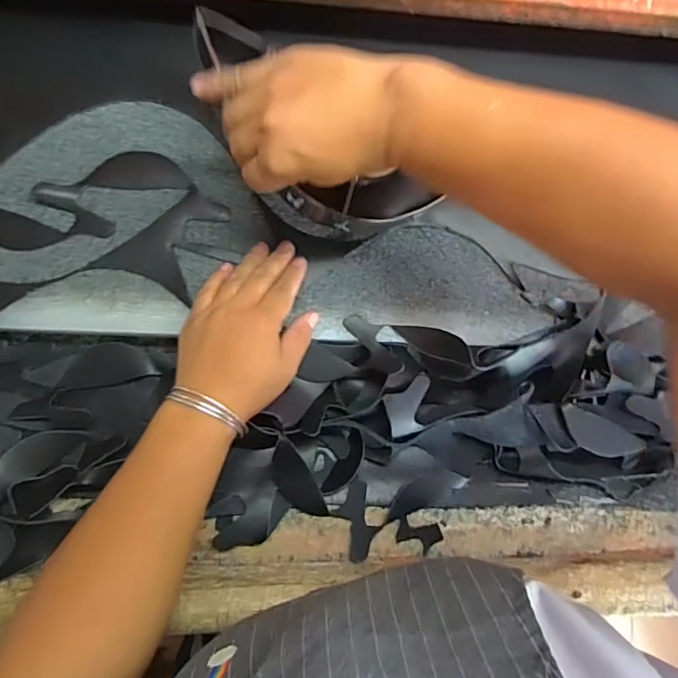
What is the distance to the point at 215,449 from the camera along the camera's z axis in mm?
362

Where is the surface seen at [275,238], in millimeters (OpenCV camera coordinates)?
(-56, -88, 442)

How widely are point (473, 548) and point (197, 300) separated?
0.32m

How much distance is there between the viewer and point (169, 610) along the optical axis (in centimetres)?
34.6

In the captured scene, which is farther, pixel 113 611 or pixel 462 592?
pixel 113 611

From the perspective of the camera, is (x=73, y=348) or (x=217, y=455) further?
(x=73, y=348)

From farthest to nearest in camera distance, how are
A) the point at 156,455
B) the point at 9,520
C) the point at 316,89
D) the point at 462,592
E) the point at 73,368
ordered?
1. the point at 73,368
2. the point at 9,520
3. the point at 156,455
4. the point at 316,89
5. the point at 462,592

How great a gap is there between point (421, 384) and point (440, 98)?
9.25 inches

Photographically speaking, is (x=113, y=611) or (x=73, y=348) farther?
(x=73, y=348)

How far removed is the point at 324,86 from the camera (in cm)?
29.3

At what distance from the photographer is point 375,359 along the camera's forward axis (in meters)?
0.43

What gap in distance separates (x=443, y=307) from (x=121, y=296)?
278 millimetres

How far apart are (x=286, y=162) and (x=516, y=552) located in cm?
38.6

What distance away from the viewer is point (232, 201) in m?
0.44

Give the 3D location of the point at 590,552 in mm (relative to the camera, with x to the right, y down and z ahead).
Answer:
(229, 195, 461)

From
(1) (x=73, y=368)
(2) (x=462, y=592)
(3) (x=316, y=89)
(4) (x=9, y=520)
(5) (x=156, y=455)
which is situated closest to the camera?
(2) (x=462, y=592)

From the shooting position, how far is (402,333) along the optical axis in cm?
44.6

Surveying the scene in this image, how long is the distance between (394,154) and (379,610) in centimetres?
25.3

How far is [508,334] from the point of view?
453 millimetres

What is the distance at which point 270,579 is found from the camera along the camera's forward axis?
1.355 ft

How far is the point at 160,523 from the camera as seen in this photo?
335 millimetres

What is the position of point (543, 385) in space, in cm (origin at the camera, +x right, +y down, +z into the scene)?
(18.9, 4.3, 46.6)

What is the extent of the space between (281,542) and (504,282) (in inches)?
11.99
